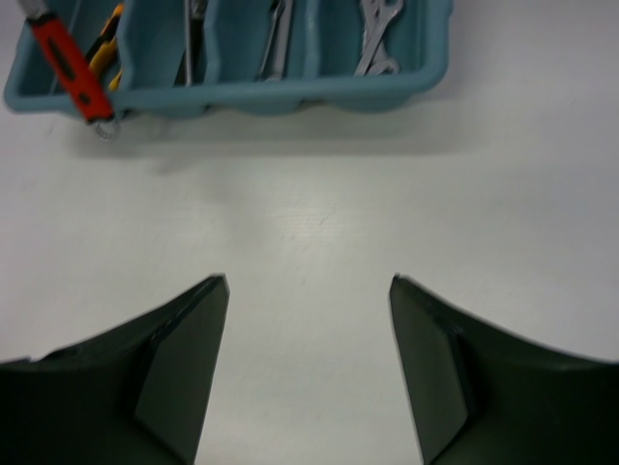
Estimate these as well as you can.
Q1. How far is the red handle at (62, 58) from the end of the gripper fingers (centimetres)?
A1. 37.3 cm

